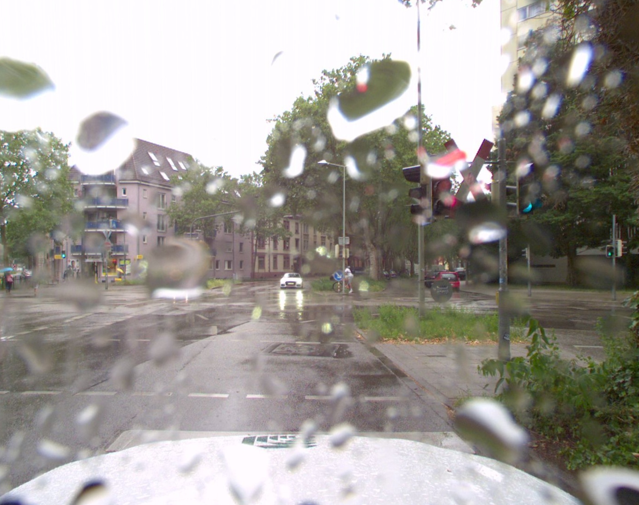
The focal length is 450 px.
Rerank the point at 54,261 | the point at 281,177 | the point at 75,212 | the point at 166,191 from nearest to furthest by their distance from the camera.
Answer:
the point at 281,177 → the point at 75,212 → the point at 166,191 → the point at 54,261

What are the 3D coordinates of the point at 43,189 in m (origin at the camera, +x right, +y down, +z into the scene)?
(-23.97, -5.37, 36.54)

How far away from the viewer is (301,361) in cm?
2712

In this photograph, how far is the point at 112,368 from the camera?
108ft

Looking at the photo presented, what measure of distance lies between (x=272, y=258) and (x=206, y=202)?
2839cm

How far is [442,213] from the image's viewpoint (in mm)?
7315

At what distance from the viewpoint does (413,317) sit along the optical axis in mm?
11737

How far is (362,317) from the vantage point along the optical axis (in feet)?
37.5

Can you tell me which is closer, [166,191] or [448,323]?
[448,323]

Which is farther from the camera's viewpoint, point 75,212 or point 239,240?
point 239,240

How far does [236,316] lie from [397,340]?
5.60 m

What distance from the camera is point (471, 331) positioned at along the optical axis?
9.88 m

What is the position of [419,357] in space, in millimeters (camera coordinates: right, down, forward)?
(1610, 1719, 7580)

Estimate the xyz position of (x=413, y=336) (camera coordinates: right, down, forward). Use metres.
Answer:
(1.89, 1.73, 9.52)

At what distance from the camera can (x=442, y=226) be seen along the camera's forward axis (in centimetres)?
744

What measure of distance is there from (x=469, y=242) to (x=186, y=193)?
30.9 meters

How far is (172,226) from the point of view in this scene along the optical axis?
53.3 metres

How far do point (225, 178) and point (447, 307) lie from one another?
1837 inches

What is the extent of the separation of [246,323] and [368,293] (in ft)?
56.0

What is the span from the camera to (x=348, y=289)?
2744cm

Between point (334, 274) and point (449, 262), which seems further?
point (334, 274)

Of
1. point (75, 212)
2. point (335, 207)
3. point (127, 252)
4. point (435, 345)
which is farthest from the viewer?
point (127, 252)

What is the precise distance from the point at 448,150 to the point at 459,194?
2.28 ft
